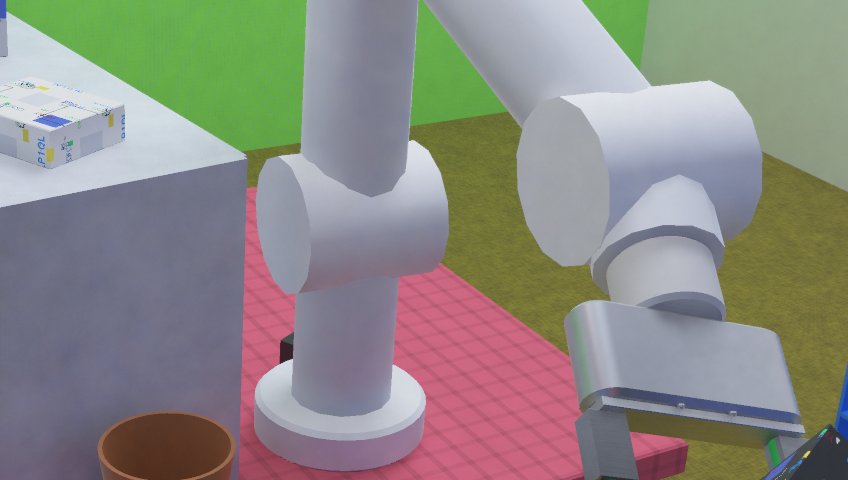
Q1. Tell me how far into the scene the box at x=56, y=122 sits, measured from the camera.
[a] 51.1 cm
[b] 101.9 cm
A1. [b]

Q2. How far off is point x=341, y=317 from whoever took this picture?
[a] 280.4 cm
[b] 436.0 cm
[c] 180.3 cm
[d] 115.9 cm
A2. [d]

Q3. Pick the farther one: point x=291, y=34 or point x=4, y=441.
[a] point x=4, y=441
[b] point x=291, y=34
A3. [b]

